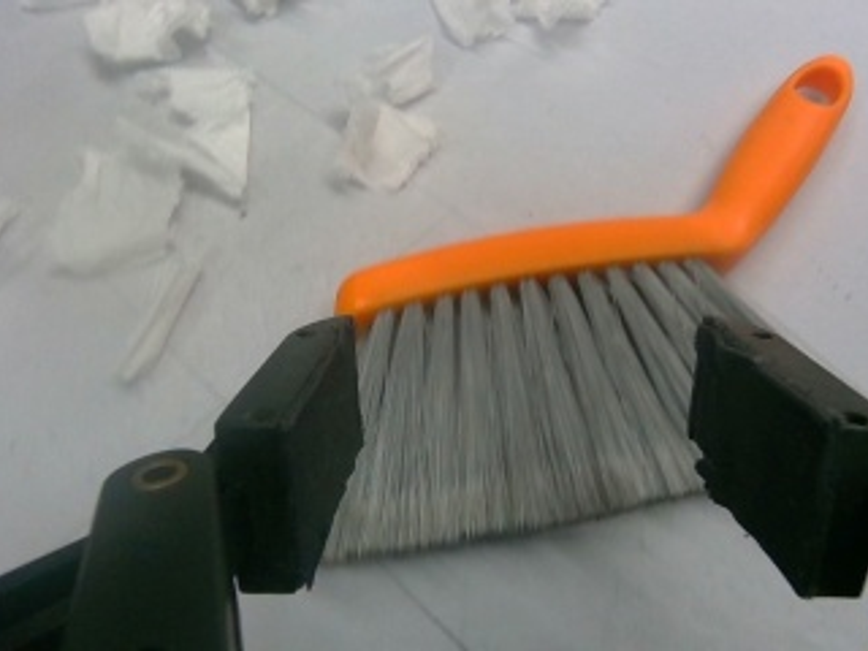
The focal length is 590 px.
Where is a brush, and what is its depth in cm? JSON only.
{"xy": [527, 326], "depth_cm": 15.6}
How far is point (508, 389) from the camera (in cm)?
14.8
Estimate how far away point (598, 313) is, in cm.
15.7
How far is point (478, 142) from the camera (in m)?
0.209
